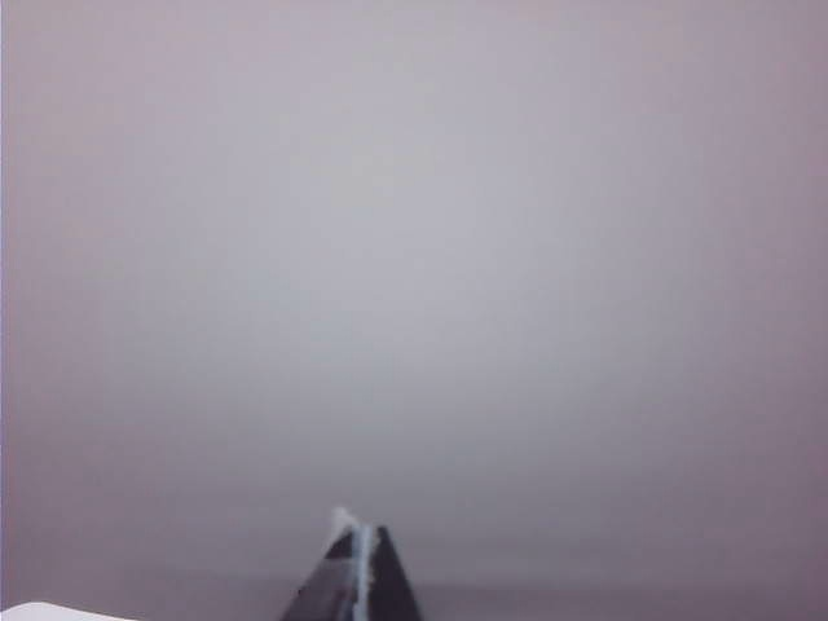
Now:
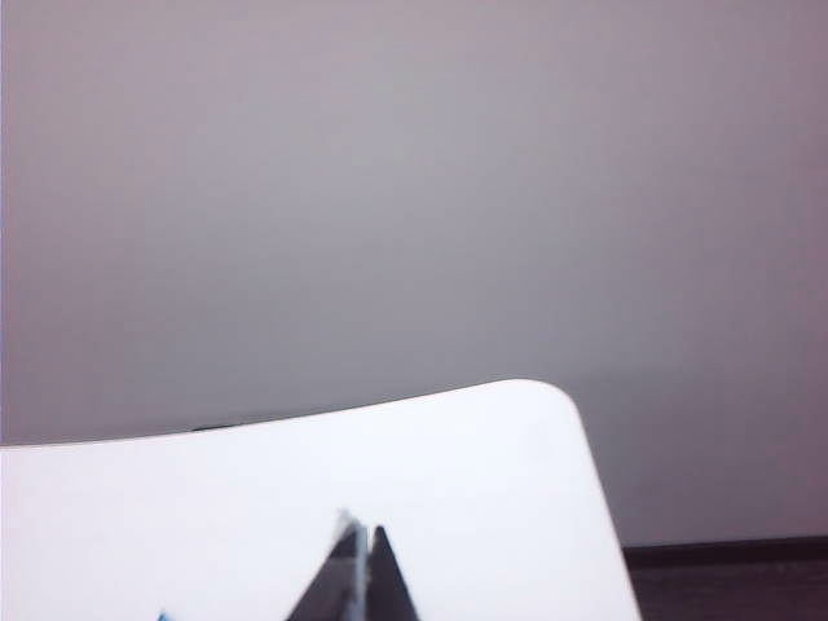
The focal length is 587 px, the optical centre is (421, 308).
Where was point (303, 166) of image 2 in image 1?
[430, 363]
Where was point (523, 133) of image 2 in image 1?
[637, 351]
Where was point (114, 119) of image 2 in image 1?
[278, 315]
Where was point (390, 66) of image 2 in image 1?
[515, 288]
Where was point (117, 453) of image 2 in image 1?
out of view
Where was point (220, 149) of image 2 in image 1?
[361, 344]
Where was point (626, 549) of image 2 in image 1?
out of view
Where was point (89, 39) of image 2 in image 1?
[268, 254]
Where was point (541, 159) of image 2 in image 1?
[655, 375]
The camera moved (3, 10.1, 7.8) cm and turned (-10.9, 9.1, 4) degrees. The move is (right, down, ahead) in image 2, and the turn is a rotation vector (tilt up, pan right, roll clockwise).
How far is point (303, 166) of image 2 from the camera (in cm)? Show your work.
In image 1: (430, 363)
Lens distortion: small
Without the rotation = (430, 363) rotated by (10.9, -9.1, -4) degrees = (336, 253)
Disparity in y = 253 - 166 = 87 px
Pixels from centre = 253 - 308 = -55 px
Depth = (focal length * move down - pixels from centre * move ahead) / disparity = (587 * 10.1 - (-55) * 7.8) / 87 = (5928.7 - (-429)) / 87 = 6357.7 / 87 = 73.1 cm
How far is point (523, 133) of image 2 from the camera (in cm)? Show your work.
In image 1: (637, 351)
Lens distortion: small
Without the rotation = (637, 351) rotated by (10.9, -9.1, -4) degrees = (536, 228)
Disparity in y = 228 - 133 = 95 px
Pixels from centre = 228 - 308 = -80 px
Depth = (focal length * move down - pixels from centre * move ahead) / disparity = (587 * 10.1 - (-80) * 7.8) / 95 = (5928.7 - (-624)) / 95 = 6552.7 / 95 = 69.0 cm
